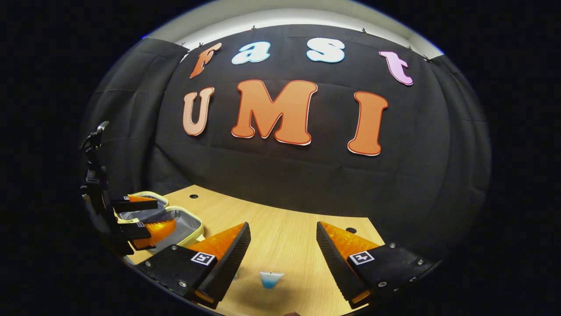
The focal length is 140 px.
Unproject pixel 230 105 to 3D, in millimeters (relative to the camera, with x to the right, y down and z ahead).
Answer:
(-222, -341, 566)

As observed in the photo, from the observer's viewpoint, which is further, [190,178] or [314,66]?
[190,178]

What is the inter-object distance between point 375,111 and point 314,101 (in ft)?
0.817

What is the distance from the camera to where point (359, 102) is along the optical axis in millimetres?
433

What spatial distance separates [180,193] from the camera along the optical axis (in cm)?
70.6

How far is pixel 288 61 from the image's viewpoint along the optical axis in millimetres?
453

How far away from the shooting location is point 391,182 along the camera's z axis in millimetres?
505

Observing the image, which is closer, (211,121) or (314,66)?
(314,66)

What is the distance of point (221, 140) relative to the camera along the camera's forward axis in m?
0.631

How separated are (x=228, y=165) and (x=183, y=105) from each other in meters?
0.504

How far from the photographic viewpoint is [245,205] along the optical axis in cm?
70.2

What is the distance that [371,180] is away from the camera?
1.721 ft

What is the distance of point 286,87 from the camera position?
19.01 inches

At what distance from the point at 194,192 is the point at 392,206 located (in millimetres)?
1098

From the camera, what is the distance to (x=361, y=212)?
59.6 cm

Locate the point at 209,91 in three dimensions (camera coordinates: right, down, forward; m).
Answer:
(-0.359, -0.466, 0.568)

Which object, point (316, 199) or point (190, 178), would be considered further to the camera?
point (190, 178)

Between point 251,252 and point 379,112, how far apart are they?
0.749 metres

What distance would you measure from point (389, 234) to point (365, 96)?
846 mm

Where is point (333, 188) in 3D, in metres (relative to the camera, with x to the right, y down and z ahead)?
(0.228, 0.079, 0.581)

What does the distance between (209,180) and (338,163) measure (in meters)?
0.658
